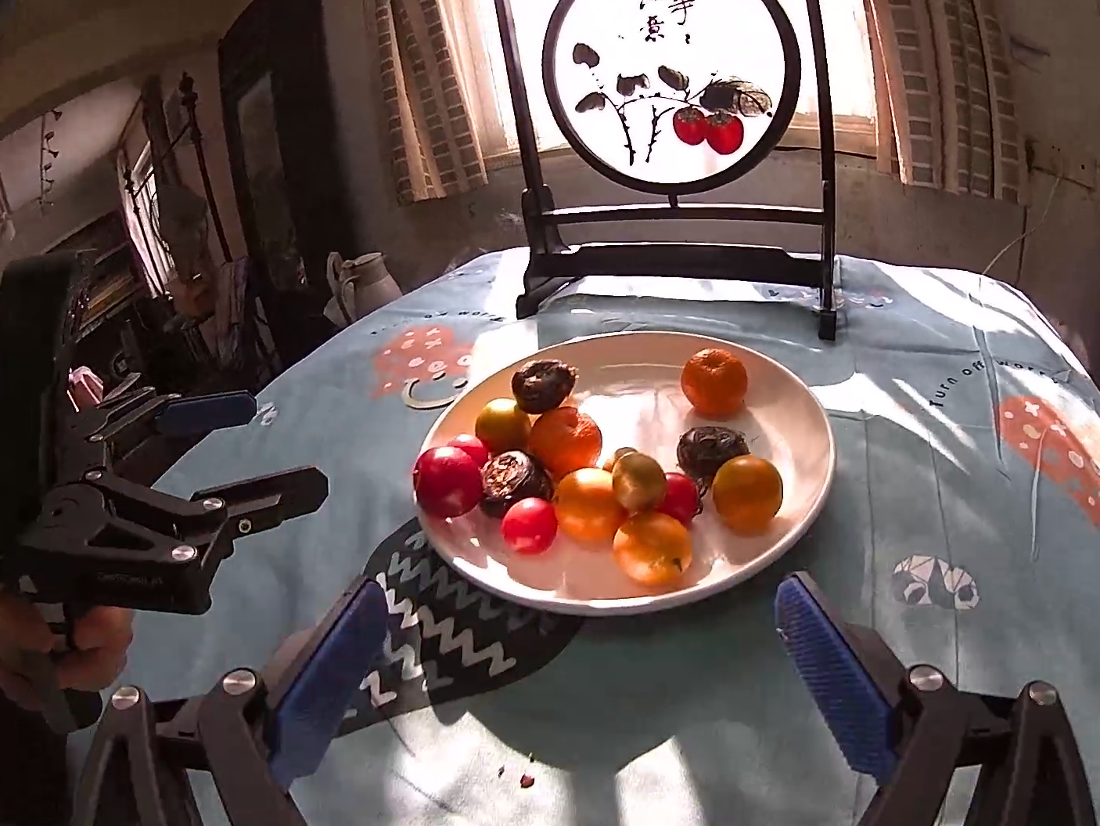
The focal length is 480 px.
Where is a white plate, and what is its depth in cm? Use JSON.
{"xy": [815, 434], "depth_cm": 26.9}
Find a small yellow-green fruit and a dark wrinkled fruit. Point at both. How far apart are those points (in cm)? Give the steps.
Small yellow-green fruit: at (639, 481), depth ~ 22.2 cm
Dark wrinkled fruit: at (543, 385), depth ~ 30.0 cm
Offset in the image plane ~ 7.5 cm
Depth offset = 30.0 - 22.2 = 7.8 cm
Total distance = sqrt(offset in the image plane**2 + depth offset**2) = sqrt(7.5**2 + 7.8**2) = 10.8 cm
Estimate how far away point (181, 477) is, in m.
0.384
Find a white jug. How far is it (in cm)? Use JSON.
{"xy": [357, 282], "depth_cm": 104.6}
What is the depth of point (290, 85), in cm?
104.4
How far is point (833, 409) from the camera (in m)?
0.321
